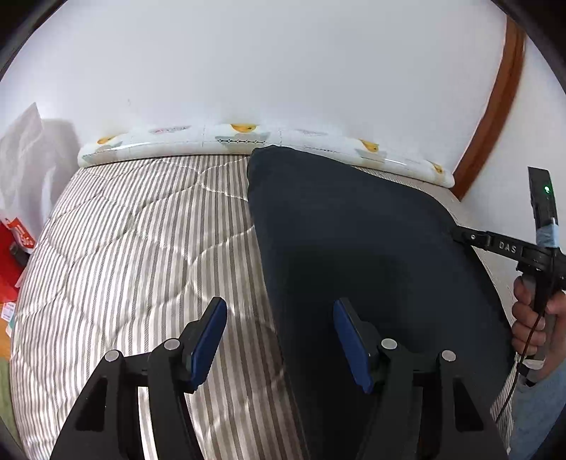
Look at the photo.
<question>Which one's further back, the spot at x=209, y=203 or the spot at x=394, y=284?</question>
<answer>spot at x=209, y=203</answer>
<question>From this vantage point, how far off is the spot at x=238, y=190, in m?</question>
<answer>0.273</answer>
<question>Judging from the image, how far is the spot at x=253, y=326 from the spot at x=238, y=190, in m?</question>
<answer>0.176</answer>
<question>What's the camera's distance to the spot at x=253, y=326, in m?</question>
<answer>0.169</answer>
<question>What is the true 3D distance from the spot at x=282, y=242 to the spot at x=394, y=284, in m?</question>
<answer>0.087</answer>
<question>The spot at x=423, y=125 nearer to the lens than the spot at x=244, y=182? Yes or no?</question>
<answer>No</answer>
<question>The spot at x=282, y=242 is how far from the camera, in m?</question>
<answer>0.153</answer>
